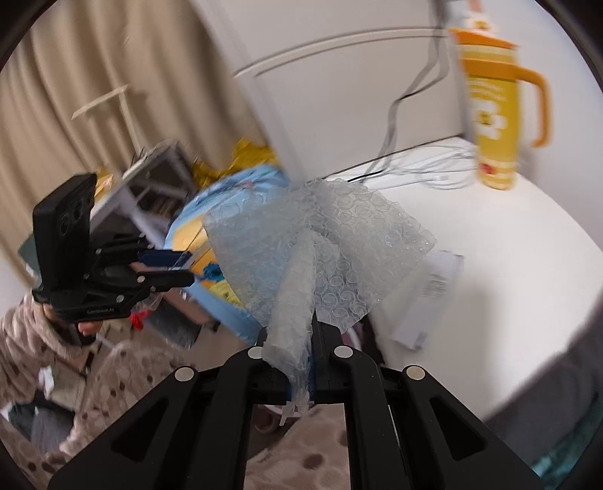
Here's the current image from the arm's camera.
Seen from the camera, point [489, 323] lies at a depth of 6.7 inches.
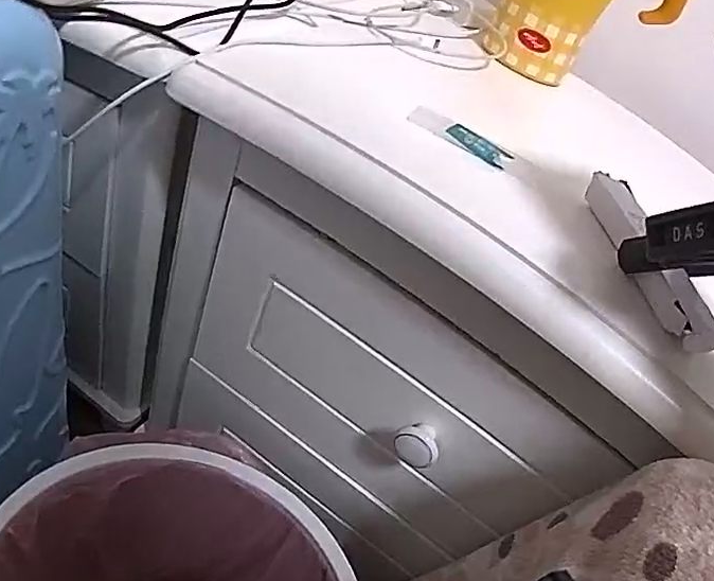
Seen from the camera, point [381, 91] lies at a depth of 15.7 inches.
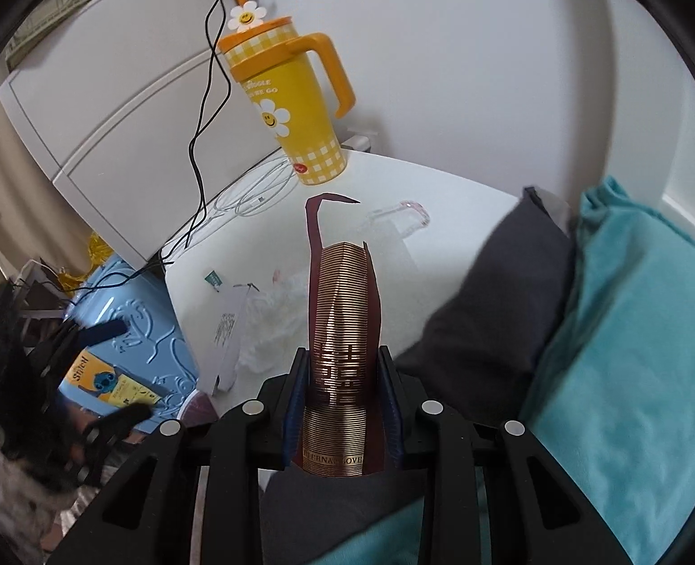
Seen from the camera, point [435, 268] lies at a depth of 9.8 inches.
